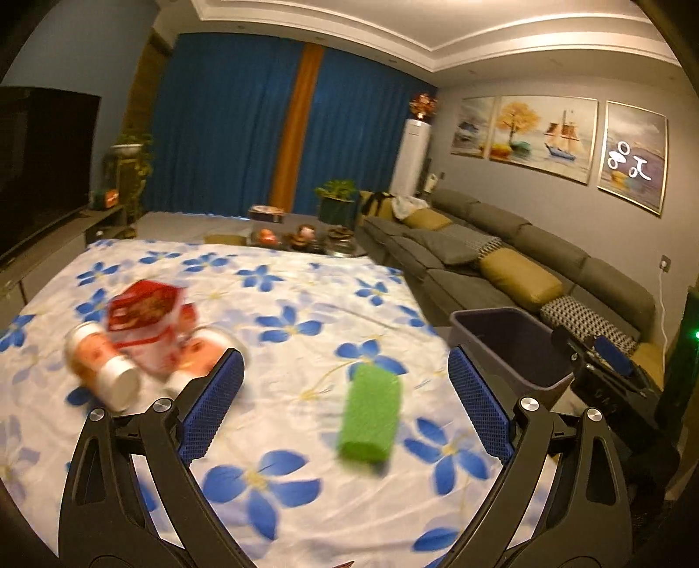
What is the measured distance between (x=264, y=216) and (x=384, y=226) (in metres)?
1.166

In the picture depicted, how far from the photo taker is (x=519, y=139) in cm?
187.0

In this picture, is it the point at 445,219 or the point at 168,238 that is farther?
the point at 445,219

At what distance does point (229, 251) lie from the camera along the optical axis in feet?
1.889

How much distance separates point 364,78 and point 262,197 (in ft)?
6.635

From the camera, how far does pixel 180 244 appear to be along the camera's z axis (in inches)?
21.60

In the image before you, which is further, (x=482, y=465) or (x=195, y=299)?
(x=195, y=299)

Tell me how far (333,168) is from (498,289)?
2.427 metres

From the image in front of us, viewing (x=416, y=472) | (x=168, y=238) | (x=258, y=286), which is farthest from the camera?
(x=168, y=238)

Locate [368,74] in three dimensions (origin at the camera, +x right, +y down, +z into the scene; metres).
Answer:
(0.286, -2.610, 2.686)

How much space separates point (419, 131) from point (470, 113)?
2.373 ft

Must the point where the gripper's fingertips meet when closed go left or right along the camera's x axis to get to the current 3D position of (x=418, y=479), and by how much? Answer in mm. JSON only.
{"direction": "right", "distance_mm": 71}

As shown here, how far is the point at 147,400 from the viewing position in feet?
0.649

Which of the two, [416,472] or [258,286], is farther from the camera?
[258,286]

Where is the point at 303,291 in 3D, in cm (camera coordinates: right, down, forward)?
(-7.9, 2.4, 49.6)

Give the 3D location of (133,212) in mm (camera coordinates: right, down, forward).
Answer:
(-1907, -590, 1776)

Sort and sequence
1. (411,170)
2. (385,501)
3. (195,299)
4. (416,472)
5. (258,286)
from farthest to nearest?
(411,170) > (258,286) > (195,299) > (416,472) > (385,501)

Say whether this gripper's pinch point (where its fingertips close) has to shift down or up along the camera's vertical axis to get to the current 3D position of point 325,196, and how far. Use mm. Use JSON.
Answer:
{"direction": "up", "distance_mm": 489}

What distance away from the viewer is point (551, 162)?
5.189 ft

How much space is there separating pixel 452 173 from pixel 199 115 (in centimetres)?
311.2

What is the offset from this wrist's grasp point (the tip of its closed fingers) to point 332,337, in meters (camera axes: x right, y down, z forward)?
(-0.020, 0.053, 0.261)

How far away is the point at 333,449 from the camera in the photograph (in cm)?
22.0

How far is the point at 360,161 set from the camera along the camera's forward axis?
3198 mm

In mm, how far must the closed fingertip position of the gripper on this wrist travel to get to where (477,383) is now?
68

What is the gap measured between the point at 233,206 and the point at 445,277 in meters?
2.586

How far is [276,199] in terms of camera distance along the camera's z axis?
3087mm

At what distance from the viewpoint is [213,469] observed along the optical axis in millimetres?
165
